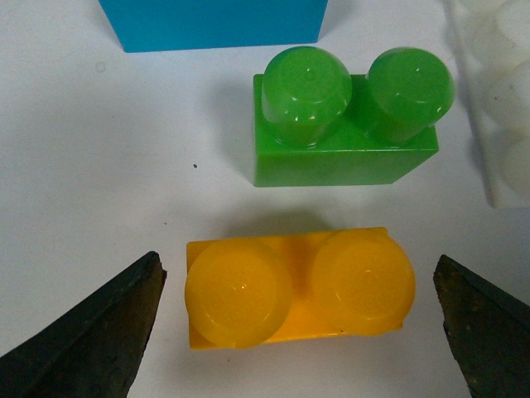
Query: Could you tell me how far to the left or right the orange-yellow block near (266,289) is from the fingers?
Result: left 0.4 inches
